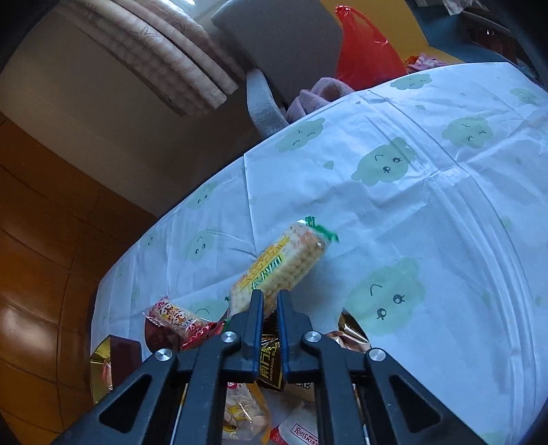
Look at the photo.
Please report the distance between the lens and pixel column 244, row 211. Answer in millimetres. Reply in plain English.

Pixel column 244, row 211 lies at roughly 242 millimetres from the camera.

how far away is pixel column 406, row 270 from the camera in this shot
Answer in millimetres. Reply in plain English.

The estimated depth of pixel column 406, row 270 from the camera is 119 millimetres.

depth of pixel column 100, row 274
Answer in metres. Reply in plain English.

Pixel column 100, row 274 appears at a camera distance of 1.106 metres.

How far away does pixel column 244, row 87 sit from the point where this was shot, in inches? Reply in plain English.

Pixel column 244, row 87 has a depth from the camera of 34.5 inches.

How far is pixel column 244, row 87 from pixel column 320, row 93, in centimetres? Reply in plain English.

distance from pixel column 244, row 87 to pixel column 320, row 93 is roughly 70.9 centimetres

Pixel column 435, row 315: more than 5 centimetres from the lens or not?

yes

